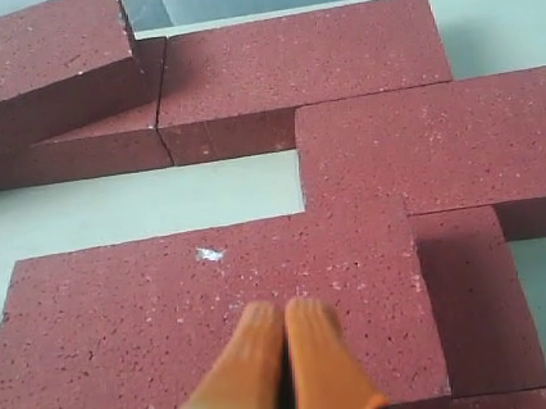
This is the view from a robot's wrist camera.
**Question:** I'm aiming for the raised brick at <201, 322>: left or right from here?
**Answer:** left

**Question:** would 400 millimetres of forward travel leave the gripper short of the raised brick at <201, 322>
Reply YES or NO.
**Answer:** NO

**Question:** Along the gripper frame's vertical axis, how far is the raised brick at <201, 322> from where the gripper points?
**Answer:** 116 millimetres down

